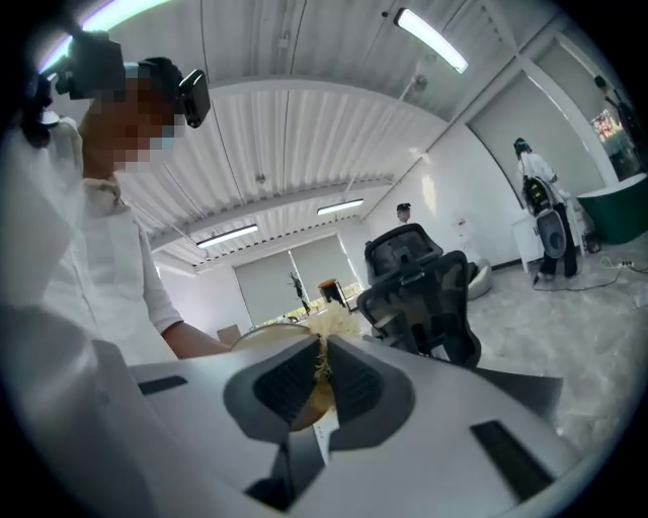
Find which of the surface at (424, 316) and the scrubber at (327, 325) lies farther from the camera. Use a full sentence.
Of the surface at (424, 316) and the scrubber at (327, 325), the one farther from the camera is the surface at (424, 316).
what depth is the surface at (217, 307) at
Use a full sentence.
From the lens, the surface at (217, 307) is about 348 centimeters away.
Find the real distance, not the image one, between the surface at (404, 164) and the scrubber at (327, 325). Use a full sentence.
Between the surface at (404, 164) and the scrubber at (327, 325), the distance is 406 centimeters.
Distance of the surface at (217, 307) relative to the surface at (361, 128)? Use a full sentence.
A string stretched from the surface at (361, 128) to the surface at (217, 307) would measure 497 centimeters.
